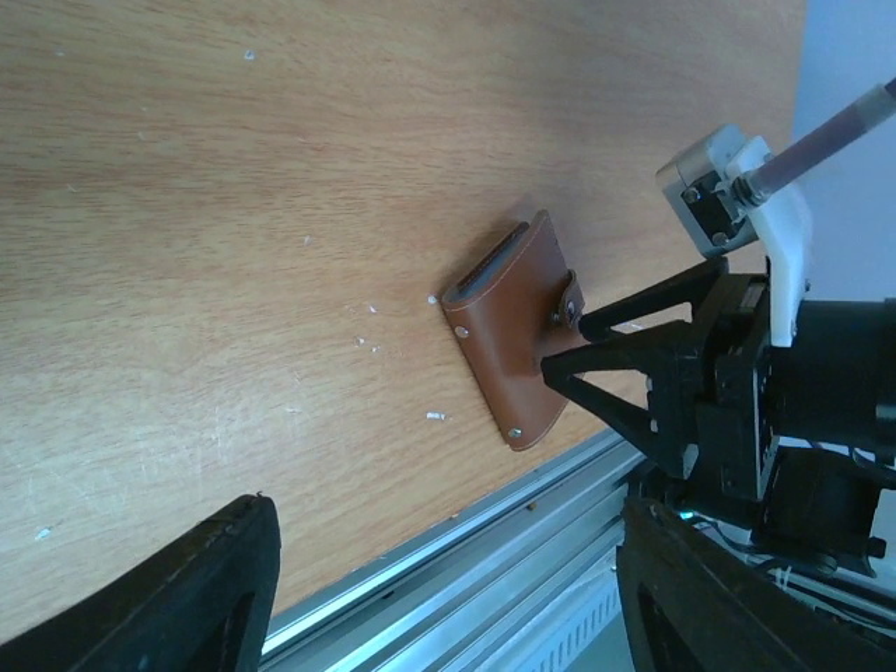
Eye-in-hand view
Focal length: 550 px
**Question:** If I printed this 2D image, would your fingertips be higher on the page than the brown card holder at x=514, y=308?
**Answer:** No.

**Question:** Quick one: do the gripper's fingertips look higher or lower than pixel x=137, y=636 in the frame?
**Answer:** Higher.

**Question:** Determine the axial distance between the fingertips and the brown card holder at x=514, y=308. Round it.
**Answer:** 0.17 meters.

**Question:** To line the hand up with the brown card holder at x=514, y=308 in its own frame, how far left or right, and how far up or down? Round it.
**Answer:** 0.03 meters right, 0.03 meters down.

